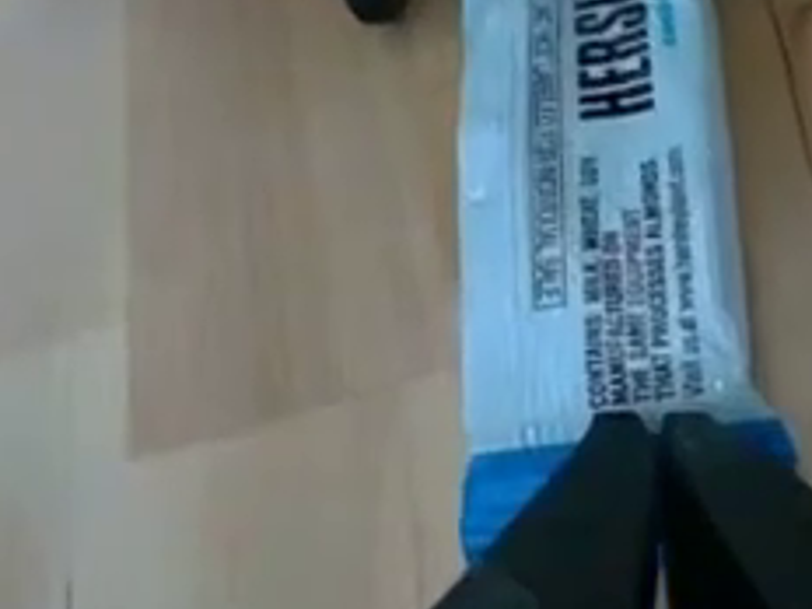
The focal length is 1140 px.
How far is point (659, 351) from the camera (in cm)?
11.2
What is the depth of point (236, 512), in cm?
12.9
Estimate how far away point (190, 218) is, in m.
0.148
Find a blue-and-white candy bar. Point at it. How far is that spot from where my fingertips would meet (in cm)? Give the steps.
Where the fingertips would meet: pixel (657, 460), depth ≈ 11.0 cm
Blue-and-white candy bar: pixel (600, 148), depth ≈ 12.3 cm
Forward = object depth - fingertip depth = 12.3 - 11.0 = 1.3 cm
Right of the fingertips ≈ -0.5 cm
Down from the fingertips ≈ -3.1 cm
Total distance = √(forward² + right² + down²) = √(1.3² + (-0.5)² + (-3.1)²) = 3.4 cm
